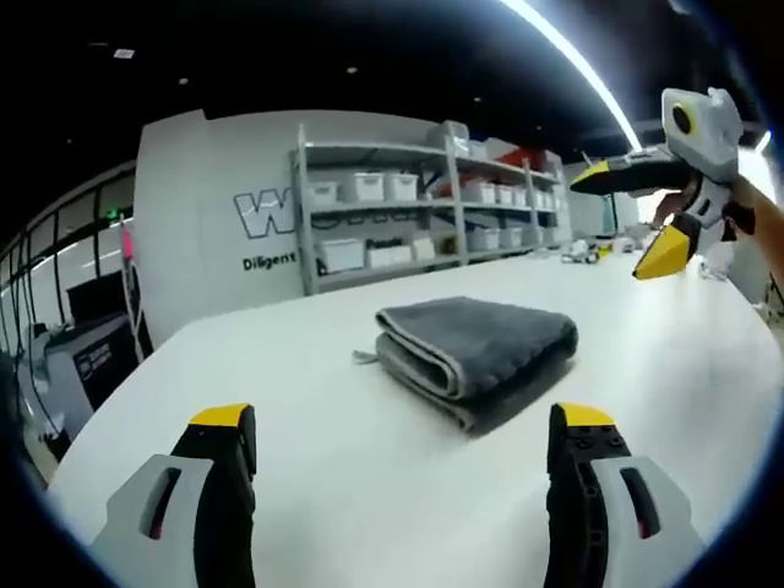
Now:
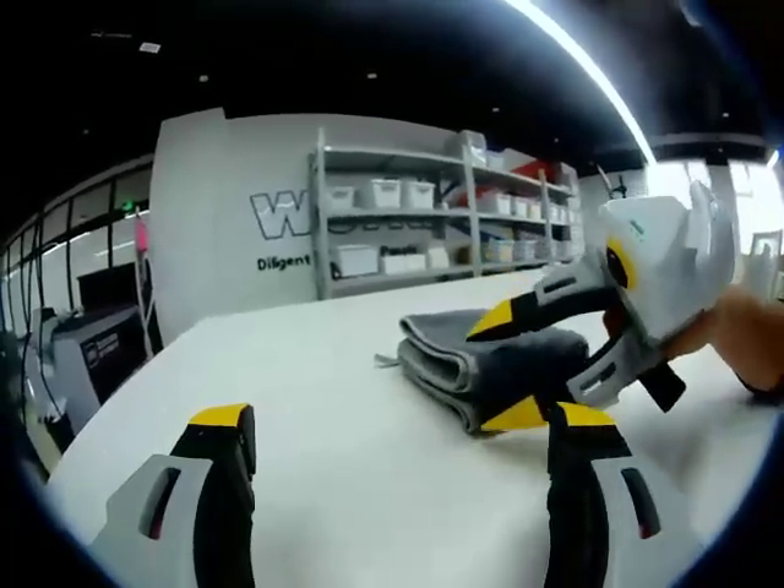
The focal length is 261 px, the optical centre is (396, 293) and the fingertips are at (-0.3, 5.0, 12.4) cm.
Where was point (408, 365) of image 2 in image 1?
[389, 361]
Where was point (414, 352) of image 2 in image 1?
[394, 346]
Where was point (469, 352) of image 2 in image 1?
[452, 343]
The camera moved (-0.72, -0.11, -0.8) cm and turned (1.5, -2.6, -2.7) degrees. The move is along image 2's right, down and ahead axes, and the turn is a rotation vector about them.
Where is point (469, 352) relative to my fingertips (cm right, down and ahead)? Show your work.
Match in image 1: (452, 343)
Lens distortion: small
Corrected for the turn = (452, 343) rotated by (-1.5, 2.6, 2.7) degrees = (462, 354)
Parallax in x = 462 - 469 = -7 px, too small to triangulate
Depth by eye ≈ 20.2 cm
Right of the camera ≈ 5.9 cm
Down from the camera ≈ 4.7 cm
From the fingertips = (right, down, depth) - fingertips = (5.9, 4.7, 20.2) - (-0.3, 5.0, 12.4) = (6.2, -0.3, 7.8) cm
Between the fingers? no
